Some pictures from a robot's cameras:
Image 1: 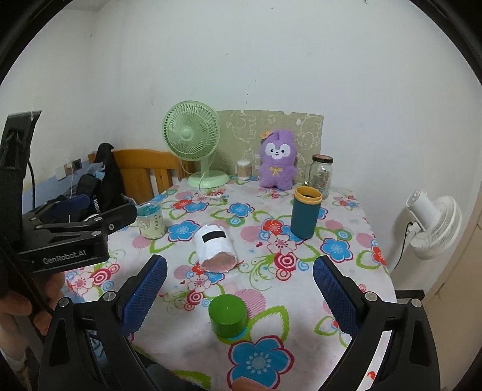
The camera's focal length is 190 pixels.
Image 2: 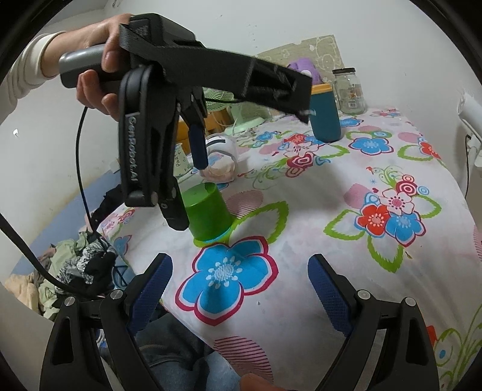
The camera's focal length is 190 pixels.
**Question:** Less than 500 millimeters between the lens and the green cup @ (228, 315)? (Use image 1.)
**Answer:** Yes

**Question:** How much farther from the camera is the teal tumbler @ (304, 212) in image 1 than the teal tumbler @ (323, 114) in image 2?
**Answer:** 103 millimeters

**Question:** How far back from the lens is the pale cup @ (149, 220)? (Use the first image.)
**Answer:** ~384 millimeters

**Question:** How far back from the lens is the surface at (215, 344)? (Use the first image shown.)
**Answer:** ~201 millimeters

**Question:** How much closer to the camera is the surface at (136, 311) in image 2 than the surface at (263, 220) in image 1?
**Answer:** 425 millimeters

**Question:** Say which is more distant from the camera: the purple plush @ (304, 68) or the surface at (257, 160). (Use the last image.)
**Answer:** The purple plush @ (304, 68)

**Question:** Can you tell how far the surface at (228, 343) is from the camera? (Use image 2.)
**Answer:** ~98 millimeters

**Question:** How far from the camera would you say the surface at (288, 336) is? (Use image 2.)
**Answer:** ~90 millimeters

